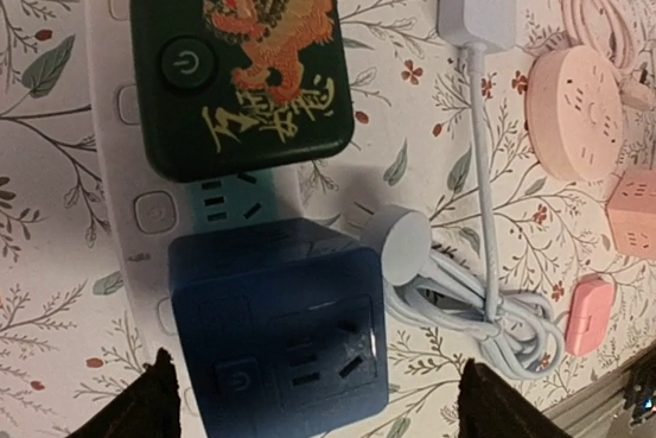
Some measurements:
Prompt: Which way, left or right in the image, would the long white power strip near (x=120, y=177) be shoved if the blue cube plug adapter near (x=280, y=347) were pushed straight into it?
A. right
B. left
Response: B

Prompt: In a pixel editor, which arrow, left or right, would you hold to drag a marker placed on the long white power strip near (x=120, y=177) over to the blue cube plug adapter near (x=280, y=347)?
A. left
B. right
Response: B

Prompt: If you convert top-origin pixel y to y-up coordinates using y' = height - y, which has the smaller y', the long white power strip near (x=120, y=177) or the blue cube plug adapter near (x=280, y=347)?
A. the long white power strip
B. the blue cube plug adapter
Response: B

